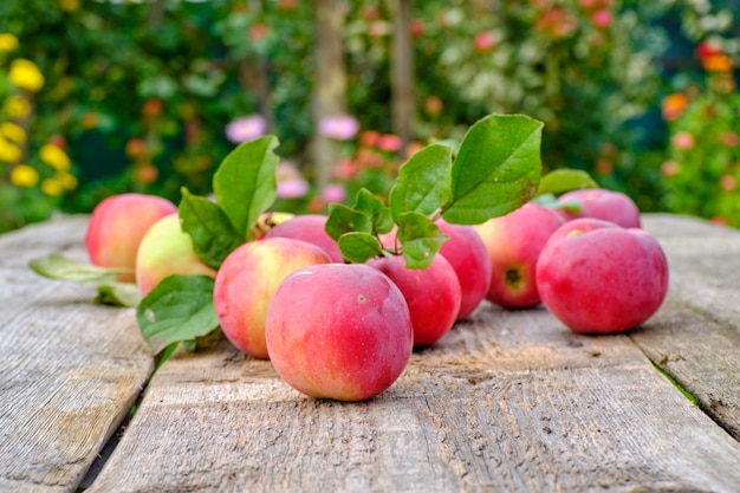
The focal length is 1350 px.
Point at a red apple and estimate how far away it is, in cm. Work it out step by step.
Location: (339, 331)
Edges: (267, 317), (411, 345)
Span in the image = sqrt((411 - 267)^2 + (345 - 317)^2) = 147 px
True span: about 7.1 cm
Distance = focal length * true span / span in the image = 1350 * 7.1 / 147 = 65.2 cm
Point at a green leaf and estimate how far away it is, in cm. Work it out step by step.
Location: (495, 168)
Edges: (460, 224), (527, 117)
Span in the image = sqrt((527 - 460)^2 + (224 - 117)^2) = 126 px
True span: about 6.6 cm
Distance = focal length * true span / span in the image = 1350 * 6.6 / 126 = 70.7 cm
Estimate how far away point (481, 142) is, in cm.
70.0
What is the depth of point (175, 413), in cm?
63.7
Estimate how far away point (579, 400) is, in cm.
64.3
